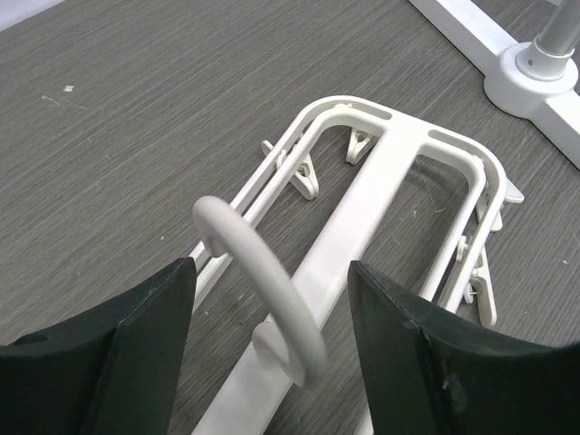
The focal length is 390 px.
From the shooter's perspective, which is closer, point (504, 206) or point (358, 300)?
point (358, 300)

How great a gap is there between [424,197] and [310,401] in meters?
0.152

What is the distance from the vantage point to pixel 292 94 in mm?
313

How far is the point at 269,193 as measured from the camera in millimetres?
237

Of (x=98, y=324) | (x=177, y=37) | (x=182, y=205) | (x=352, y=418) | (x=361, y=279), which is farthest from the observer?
(x=177, y=37)

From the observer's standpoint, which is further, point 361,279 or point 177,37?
point 177,37

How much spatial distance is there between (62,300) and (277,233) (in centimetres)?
13.3

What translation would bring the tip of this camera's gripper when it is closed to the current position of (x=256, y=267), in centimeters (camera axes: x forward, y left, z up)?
(-5.2, 0.0, 0.7)

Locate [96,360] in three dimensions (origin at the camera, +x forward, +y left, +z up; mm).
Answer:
(69, 35, -26)

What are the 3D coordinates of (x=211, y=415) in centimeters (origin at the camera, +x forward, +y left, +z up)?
(17.3, 3.5, -8.9)

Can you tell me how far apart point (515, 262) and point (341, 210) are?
0.117 metres

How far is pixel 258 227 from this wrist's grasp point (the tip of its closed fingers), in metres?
0.105

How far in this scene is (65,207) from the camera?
0.830ft

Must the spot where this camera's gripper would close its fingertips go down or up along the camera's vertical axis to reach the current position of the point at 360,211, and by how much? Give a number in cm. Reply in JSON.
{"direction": "up", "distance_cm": 2.3}

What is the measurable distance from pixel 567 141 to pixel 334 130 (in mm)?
167

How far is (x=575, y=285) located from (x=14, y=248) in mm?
346

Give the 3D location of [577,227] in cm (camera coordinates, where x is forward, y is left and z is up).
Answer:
(26.2, -19.0, -0.7)

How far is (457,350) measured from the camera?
65 mm

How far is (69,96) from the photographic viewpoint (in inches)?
11.93

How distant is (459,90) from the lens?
32.3 centimetres

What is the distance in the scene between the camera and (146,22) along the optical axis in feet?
1.155

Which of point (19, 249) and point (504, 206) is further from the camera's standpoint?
point (504, 206)

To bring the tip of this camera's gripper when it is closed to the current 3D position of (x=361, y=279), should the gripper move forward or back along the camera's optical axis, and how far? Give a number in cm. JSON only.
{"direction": "back", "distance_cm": 1.8}

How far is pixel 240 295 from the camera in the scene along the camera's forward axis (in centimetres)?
22.9

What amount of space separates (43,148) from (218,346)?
195mm

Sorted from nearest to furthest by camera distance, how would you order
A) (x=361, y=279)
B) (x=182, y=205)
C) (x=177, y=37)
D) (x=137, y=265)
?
(x=361, y=279), (x=137, y=265), (x=182, y=205), (x=177, y=37)

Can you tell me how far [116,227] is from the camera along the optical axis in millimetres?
247
